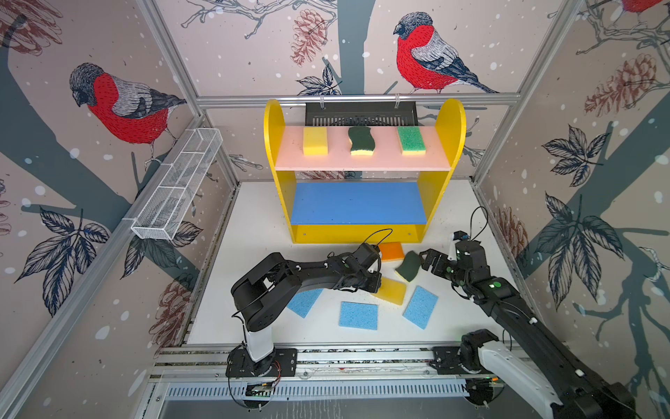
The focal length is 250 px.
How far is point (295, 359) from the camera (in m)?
0.75
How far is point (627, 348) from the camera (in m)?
0.59
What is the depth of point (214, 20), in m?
0.78
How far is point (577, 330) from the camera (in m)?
0.73
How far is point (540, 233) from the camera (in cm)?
86.4
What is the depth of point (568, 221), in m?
0.75
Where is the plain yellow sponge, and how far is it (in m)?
(315, 140), 0.735 m
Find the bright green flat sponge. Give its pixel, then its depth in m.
(410, 138), 0.752 m
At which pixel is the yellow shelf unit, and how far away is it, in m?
(313, 212), 0.932 m
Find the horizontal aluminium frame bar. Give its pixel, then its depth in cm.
(199, 98), 93.5 cm
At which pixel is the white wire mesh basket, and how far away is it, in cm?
(164, 210), 72.6 cm
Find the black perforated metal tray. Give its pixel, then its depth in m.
(374, 114), 1.086 m
